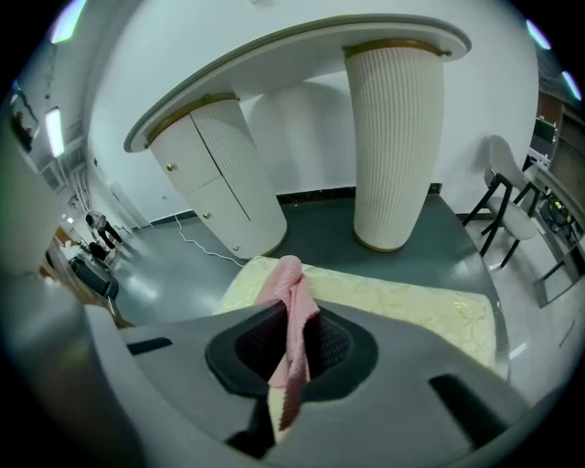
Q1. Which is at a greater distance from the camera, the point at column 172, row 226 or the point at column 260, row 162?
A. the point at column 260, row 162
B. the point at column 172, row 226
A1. B

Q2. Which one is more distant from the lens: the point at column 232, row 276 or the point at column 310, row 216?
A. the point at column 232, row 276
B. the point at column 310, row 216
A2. B

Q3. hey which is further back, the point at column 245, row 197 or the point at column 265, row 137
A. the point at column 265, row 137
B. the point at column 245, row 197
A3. A

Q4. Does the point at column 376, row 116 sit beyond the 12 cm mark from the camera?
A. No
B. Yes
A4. B

